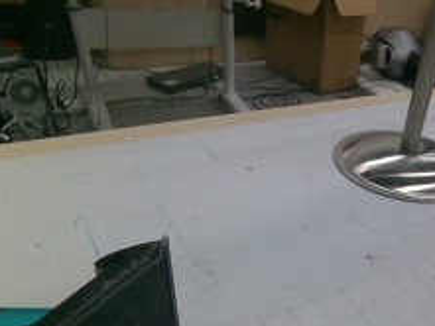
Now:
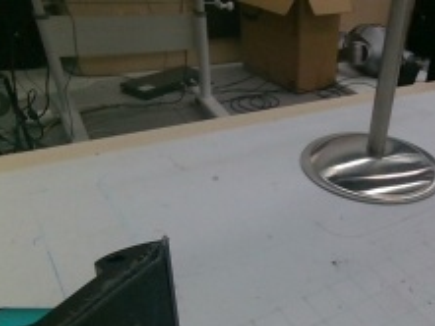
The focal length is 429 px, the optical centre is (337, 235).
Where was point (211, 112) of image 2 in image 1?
[234, 109]
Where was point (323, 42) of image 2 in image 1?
[347, 43]
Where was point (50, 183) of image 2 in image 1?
[89, 167]
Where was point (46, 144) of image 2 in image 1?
[73, 132]
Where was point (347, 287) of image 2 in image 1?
[382, 281]
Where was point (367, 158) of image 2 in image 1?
[400, 155]
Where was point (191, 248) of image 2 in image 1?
[228, 235]
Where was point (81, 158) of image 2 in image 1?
[119, 143]
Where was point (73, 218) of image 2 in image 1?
[113, 201]
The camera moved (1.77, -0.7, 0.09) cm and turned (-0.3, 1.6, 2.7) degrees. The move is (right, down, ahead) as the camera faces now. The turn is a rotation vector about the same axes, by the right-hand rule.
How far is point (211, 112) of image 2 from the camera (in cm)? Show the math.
Match in image 1: (234, 109)
Lens distortion: small
Without the rotation = (234, 109) rotated by (0.3, -1.6, -2.7) degrees = (215, 111)
Parallax in x = 215 - 211 = 4 px, too small to triangulate
Estimated depth ≈ 190.2 cm
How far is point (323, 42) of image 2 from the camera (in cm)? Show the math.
Match in image 1: (347, 43)
Lens distortion: small
Without the rotation = (347, 43) rotated by (0.3, -1.6, -2.7) degrees = (326, 40)
Parallax in x = 326 - 323 = 3 px, too small to triangulate
Estimated depth ≈ 220.8 cm
